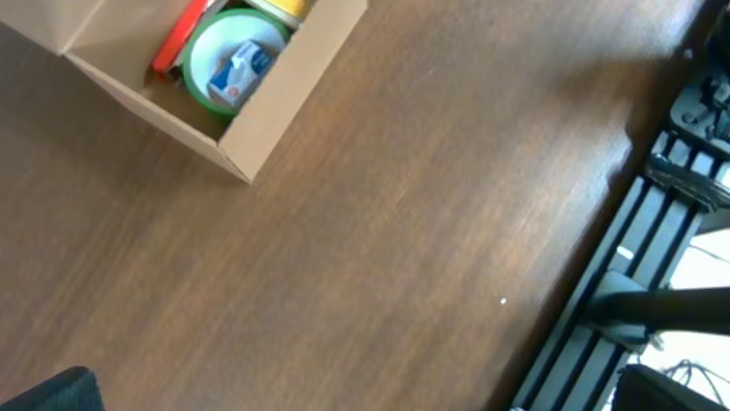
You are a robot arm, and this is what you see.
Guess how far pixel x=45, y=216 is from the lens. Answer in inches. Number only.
17.3

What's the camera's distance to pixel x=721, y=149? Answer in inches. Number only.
16.2

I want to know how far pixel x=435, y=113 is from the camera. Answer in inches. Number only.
17.8

